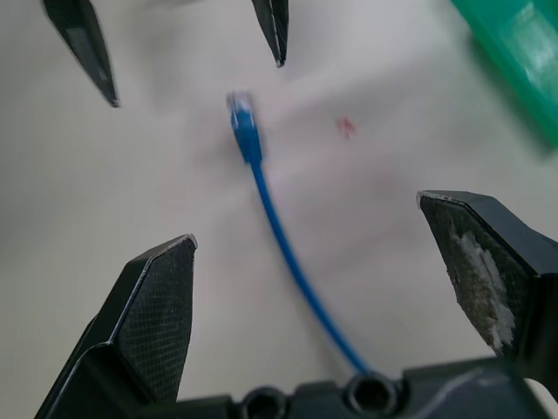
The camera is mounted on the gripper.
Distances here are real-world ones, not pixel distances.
Operator: For the log: distance between pixel 100,363 and pixel 268,35? Answer in a sentence.
Robot: They're about 16.0 cm apart.
Operator: What is the distance between the camera and pixel 514,127? Tell me briefly.
Robot: About 18.3 cm from the camera.
Operator: How far does pixel 467,253 sit from pixel 514,127? Tell me briefly.
Robot: Just about 14.6 cm.
Operator: Range to pixel 100,363? Tell me briefly.
Robot: Estimated at 6.0 cm.
Operator: i need the depth for pixel 137,341
Tell me briefly.
Robot: Roughly 6.6 cm from the viewpoint.
